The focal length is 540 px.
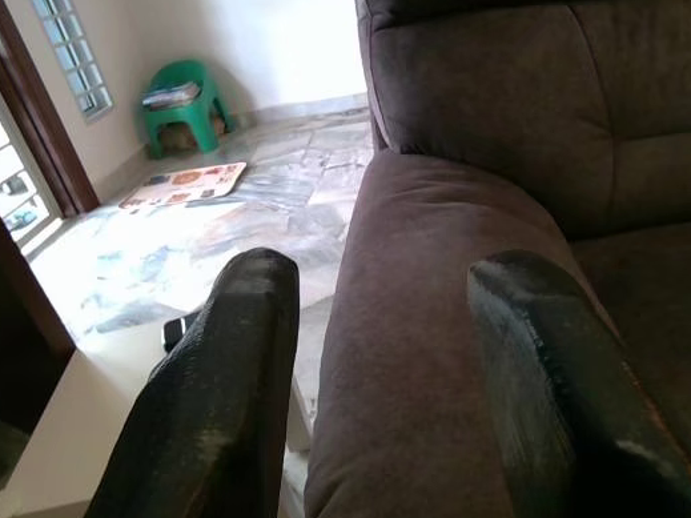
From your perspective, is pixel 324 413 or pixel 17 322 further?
pixel 17 322

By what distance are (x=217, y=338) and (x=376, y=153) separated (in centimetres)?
79.3

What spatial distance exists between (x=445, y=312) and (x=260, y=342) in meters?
0.366

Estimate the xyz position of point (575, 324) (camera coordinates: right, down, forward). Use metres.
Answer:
(0.029, 0.008, 0.068)

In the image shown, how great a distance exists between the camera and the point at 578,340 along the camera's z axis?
0.217 feet

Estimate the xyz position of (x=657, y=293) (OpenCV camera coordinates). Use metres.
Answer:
(0.343, 0.038, 0.592)

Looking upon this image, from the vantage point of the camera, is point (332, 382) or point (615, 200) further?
point (615, 200)

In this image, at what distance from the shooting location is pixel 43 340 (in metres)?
0.863

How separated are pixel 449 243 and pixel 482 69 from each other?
0.285 m

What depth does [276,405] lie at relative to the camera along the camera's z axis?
0.234 ft

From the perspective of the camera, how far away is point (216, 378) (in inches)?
2.49

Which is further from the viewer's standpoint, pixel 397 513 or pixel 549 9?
pixel 549 9

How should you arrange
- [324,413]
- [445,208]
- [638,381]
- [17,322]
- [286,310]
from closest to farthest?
[638,381], [286,310], [324,413], [445,208], [17,322]

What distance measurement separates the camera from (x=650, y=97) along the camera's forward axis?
672 millimetres

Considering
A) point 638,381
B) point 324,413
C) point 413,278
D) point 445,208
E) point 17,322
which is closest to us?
point 638,381

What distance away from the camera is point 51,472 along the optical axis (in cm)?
68.9

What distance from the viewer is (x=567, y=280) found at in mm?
82

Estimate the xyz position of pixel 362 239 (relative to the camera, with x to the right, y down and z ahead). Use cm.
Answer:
(1.8, -2.3, 58.8)

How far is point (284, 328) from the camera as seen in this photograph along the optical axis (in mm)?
79

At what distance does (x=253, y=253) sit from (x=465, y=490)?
0.849 feet

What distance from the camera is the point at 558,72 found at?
26.43 inches

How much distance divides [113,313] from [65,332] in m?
0.722

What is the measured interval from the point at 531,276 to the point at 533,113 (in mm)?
661
